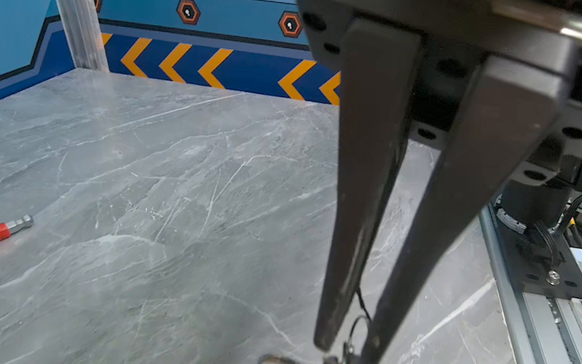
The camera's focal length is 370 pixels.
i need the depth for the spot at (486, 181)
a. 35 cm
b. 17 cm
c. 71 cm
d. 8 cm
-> d.
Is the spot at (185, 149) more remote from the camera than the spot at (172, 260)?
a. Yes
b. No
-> a.
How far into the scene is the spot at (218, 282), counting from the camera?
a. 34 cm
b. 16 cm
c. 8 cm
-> a.
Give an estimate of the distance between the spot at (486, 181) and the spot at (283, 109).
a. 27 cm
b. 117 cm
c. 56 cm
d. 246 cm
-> c.
